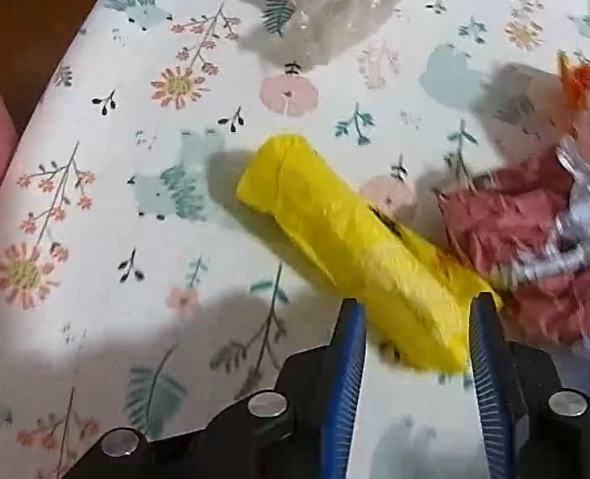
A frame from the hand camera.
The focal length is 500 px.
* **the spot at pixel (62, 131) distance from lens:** 0.17 m
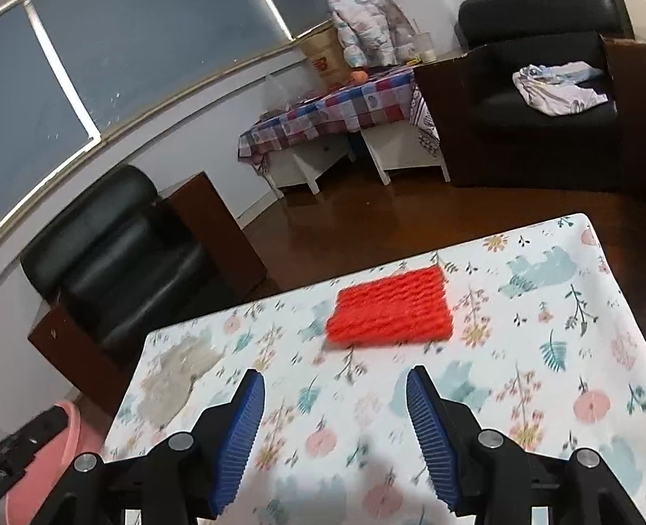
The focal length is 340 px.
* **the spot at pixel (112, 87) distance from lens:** 1.46 m
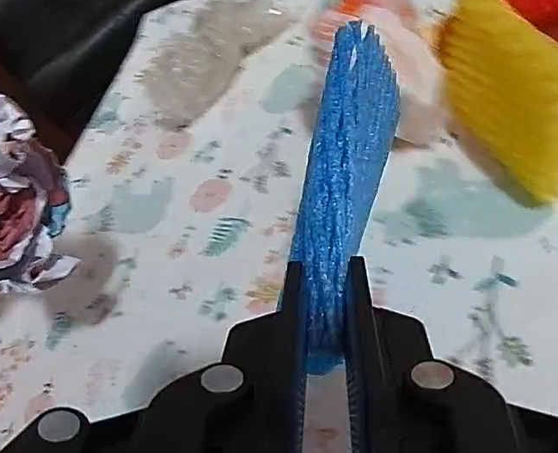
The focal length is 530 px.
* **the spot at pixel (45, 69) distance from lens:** 1.06 m
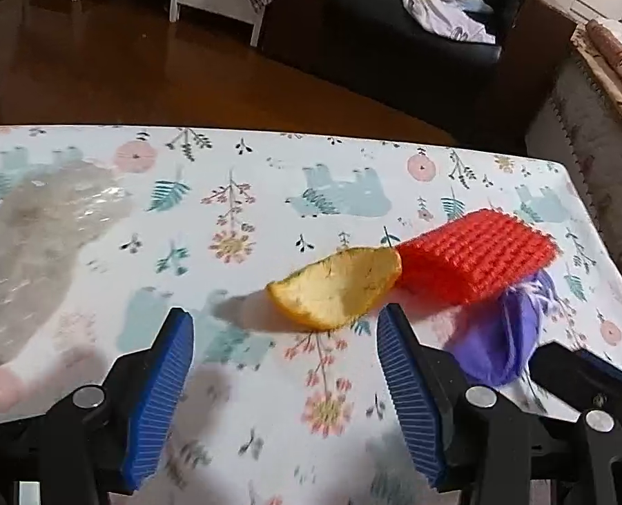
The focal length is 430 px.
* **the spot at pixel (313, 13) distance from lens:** 1.15 m
